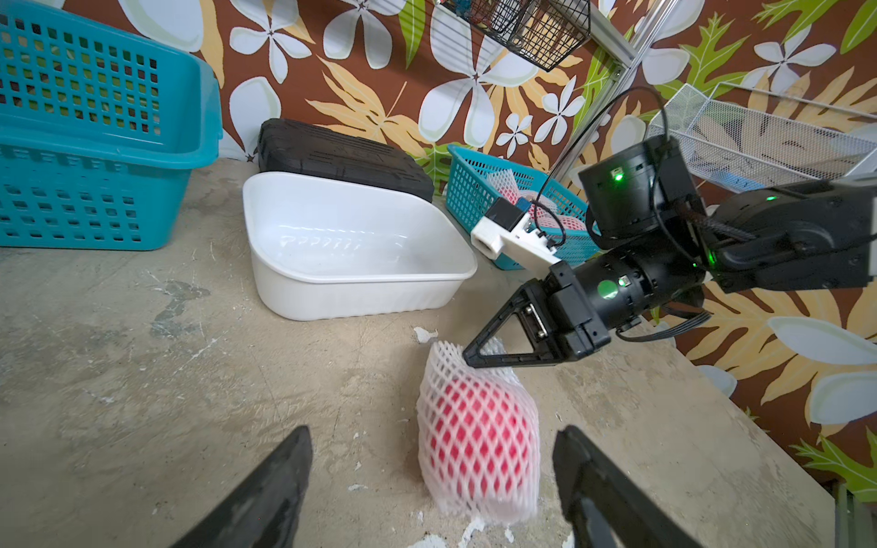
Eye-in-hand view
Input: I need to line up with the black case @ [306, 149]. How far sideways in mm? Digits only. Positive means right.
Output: -166
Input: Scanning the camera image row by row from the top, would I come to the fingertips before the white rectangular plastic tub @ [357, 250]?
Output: Nope
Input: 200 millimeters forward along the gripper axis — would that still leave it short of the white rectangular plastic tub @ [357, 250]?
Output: Yep
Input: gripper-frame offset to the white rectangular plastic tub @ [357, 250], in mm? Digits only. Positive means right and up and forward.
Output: [-101, -69, 304]
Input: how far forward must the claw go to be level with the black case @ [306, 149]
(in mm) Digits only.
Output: 355
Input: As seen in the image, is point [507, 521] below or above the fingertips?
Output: Below
